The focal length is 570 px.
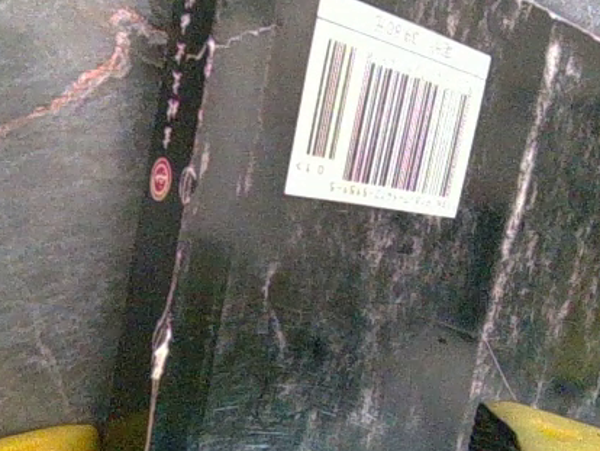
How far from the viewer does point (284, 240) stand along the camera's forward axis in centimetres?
8.2

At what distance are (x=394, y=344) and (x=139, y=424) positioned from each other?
4.5 cm

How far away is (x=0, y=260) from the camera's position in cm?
7.9

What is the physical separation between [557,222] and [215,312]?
0.080 metres

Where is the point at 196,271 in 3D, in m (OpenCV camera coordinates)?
(-0.014, 0.006, 0.075)

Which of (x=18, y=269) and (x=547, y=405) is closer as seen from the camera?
(x=18, y=269)

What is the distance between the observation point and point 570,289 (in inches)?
5.11

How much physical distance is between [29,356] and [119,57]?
4.6 centimetres

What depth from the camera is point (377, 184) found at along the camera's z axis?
0.090 m

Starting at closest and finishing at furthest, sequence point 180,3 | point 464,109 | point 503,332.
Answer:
point 180,3
point 464,109
point 503,332

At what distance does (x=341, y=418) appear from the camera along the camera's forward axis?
9.7cm

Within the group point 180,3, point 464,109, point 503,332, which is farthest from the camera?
point 503,332

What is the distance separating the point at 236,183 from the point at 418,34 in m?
0.038

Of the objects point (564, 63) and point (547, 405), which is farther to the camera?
point (547, 405)

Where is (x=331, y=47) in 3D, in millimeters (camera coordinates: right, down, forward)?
(4, -25, 80)

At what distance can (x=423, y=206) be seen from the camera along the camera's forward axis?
9.8 centimetres

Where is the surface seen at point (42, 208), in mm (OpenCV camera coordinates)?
(-37, -3, 80)

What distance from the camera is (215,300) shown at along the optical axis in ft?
0.255

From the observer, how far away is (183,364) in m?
0.077

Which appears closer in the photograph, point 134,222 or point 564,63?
point 134,222

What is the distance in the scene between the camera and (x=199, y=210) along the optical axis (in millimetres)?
74
